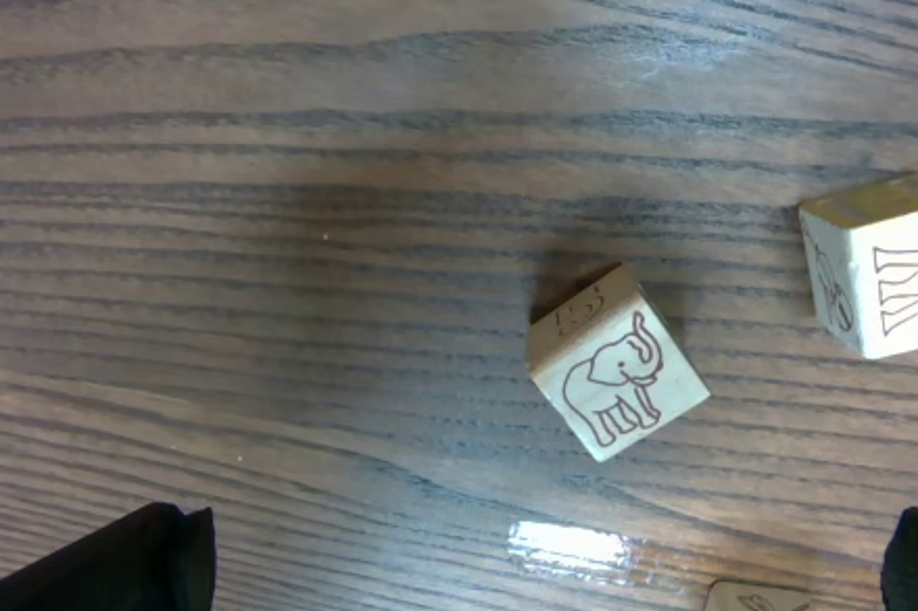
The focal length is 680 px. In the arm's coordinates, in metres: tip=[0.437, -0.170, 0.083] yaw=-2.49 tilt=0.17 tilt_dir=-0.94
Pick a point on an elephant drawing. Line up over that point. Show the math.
Elephant drawing: at (608, 380)
Where the gripper would land: (519, 357)
Gap right in the picture ~ 0.019 m
Gap up in the picture ~ 0.002 m
Picture right, in the arm's axes = (cos(yaw), sin(yaw)) = (cos(-2.49), sin(-2.49)) = (-0.795, -0.606)
Picture up, in the arm's axes = (-sin(yaw), cos(yaw)) = (0.606, -0.795)
Move = gap right * picture right + gap up * picture up = 0.019 * (-0.795, -0.606) + 0.002 * (0.606, -0.795) = (-0.014, -0.013) m
New position = tip + move = (0.437, -0.170) + (-0.014, -0.013) = (0.423, -0.183) m
Length of the move = sqrt((-0.014)**2 + (-0.013)**2) = 0.019 m
Lined up to begin with (within 0.02 m)? 0.019 < 0.02, so yes
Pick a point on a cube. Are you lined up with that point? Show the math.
Cube: at (900, 232)
Where the gripper would land: (519, 357)
Gap right in the picture ~ 0.079 m
Gap up in the picture ~ 0.036 m
Picture right, in the arm's axes = (cos(yaw), sin(yaw)) = (cos(-2.49), sin(-2.49)) = (-0.795, -0.606)
Picture up, in the arm's axes = (-sin(yaw), cos(yaw)) = (0.606, -0.795)
Move = gap right * picture right + gap up * picture up = 0.079 * (-0.795, -0.606) + 0.036 * (0.606, -0.795) = (-0.041, -0.076) m
New position = tip + move = (0.437, -0.170) + (-0.041, -0.076) = (0.396, -0.246) m
Length of the move = sqrt((-0.041)**2 + (-0.076)**2) = 0.086 m
Lined up (within 0.02 m)? 0.086 >= 0.02, so no
